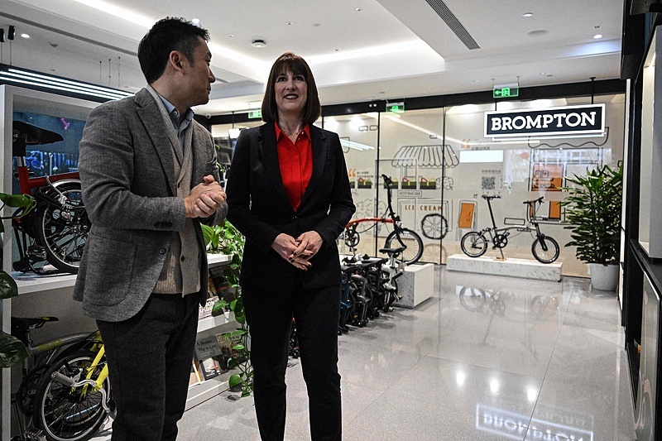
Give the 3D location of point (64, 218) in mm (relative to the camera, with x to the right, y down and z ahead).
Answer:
(-1160, -7, 2131)

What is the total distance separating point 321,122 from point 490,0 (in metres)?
6.21

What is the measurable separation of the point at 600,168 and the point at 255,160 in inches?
304

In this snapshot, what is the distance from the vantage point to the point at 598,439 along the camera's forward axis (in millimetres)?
2486

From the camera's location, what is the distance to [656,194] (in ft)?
7.59

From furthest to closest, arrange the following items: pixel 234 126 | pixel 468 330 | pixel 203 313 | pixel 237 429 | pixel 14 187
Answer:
pixel 234 126 > pixel 468 330 > pixel 203 313 > pixel 237 429 > pixel 14 187

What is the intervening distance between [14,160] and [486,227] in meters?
8.04

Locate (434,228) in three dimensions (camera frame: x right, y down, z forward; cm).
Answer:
(200, 16, 947)

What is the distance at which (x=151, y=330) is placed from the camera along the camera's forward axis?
1318mm

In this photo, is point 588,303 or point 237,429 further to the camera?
point 588,303

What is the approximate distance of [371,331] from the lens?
4570 millimetres

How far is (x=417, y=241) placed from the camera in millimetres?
8969

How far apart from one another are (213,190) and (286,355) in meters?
0.77

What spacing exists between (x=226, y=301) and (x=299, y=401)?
0.75 metres

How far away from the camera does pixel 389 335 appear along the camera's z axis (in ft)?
14.5

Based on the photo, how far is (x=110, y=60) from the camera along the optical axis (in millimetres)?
7934

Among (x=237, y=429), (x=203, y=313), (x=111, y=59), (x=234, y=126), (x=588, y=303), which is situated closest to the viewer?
(x=237, y=429)

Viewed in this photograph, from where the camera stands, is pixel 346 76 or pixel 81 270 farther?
pixel 346 76

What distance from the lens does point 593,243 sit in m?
6.83

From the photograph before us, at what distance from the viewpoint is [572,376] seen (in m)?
3.42

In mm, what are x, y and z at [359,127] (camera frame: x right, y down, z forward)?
(598, -1940, 10234)

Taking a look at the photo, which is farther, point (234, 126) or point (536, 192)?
point (234, 126)

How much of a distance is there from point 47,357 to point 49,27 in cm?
528
